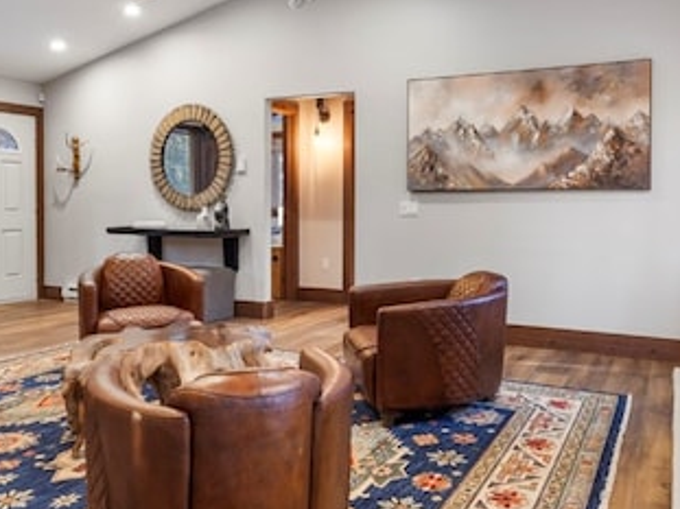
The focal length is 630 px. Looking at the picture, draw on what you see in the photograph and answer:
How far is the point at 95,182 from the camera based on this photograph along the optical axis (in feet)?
23.1

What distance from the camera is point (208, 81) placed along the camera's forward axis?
6.22 meters

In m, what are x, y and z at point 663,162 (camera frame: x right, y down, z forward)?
(2.29, -0.65, 4.31)

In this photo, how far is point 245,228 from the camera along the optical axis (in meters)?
6.16

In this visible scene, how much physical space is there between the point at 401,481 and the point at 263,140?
4.06 metres

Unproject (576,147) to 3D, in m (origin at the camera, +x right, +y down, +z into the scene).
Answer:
(1.76, -0.80, 4.56)

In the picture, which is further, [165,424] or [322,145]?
[322,145]

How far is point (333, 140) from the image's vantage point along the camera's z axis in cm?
712

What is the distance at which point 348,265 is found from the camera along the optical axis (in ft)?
23.2

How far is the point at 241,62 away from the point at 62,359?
3.12 m

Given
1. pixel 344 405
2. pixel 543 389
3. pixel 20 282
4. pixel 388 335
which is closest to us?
pixel 344 405

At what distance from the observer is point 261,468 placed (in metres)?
1.47

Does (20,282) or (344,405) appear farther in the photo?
(20,282)

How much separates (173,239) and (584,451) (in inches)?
188

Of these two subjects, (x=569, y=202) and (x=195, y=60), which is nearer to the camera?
(x=569, y=202)

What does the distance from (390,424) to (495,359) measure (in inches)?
26.7

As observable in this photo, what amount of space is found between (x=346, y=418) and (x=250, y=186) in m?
4.56

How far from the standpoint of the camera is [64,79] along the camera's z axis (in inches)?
283

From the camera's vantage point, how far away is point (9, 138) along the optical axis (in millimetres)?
7114

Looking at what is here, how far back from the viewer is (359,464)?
2.76m

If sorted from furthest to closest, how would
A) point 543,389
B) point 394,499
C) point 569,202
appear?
1. point 569,202
2. point 543,389
3. point 394,499

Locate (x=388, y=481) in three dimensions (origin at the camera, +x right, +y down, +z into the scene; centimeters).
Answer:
(20, 91, 259)

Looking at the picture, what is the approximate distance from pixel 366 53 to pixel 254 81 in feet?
3.94
